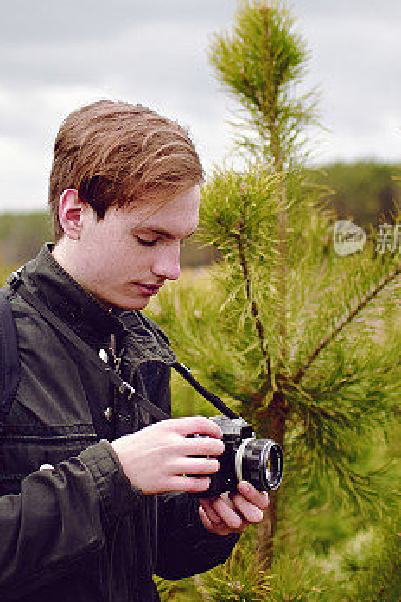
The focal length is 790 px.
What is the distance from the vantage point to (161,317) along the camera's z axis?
237cm

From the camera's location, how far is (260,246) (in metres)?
1.93

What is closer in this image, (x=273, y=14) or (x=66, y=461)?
(x=66, y=461)

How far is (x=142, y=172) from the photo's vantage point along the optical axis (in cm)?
139

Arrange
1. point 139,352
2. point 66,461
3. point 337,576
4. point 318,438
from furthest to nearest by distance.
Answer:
point 337,576
point 318,438
point 139,352
point 66,461

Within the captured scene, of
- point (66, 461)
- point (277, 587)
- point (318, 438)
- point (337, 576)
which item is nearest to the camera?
point (66, 461)

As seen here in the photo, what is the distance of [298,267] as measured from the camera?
2.31 m

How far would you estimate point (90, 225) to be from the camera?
4.78 ft

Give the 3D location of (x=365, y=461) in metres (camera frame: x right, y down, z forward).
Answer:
(0.62, 0.60, 3.10)

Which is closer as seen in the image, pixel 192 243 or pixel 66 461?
pixel 66 461

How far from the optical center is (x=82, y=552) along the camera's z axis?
1281mm

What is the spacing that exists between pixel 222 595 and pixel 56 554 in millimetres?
720

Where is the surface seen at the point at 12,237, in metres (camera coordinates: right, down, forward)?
(-9.10, -3.07, 37.51)

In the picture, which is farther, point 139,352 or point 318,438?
point 318,438

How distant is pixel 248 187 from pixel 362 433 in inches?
33.9

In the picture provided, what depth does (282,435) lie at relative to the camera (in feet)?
7.53

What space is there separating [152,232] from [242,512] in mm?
593

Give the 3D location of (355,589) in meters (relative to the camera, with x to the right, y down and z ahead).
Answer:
(0.38, 0.71, 2.07)

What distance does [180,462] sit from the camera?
1.32m

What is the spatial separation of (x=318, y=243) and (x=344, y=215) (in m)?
0.16

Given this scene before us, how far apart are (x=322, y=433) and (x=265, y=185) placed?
81 cm

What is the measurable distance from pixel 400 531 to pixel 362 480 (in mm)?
334

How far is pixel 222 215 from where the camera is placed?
1838mm
